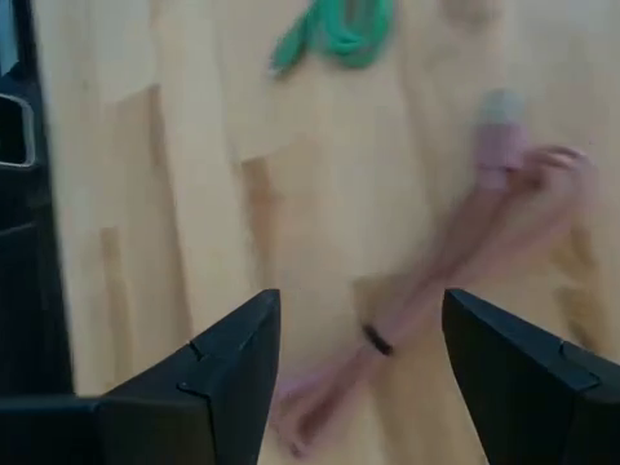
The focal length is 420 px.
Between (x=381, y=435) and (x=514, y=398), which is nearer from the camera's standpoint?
(x=514, y=398)

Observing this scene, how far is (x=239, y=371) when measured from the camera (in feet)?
0.231

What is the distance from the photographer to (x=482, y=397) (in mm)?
83

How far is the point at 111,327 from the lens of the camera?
0.796ft

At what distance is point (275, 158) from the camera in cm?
19.4

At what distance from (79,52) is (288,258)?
0.191 metres

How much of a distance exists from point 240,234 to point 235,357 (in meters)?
0.136

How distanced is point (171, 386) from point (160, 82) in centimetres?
20.6

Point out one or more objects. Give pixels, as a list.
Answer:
- pink cable (474, 246)

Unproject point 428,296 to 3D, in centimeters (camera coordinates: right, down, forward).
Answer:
(4.5, 2.4, 15.7)

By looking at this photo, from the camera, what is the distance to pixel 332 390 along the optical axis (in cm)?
17.0

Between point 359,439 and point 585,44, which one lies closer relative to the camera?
point 585,44

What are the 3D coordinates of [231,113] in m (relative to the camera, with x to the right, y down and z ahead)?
(-0.038, -0.058, 0.206)

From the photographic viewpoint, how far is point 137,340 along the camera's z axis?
234 millimetres

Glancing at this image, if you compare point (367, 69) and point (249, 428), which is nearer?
point (249, 428)

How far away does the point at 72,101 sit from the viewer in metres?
0.260

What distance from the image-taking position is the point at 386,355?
0.161 m

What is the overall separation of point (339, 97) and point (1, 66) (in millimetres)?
224
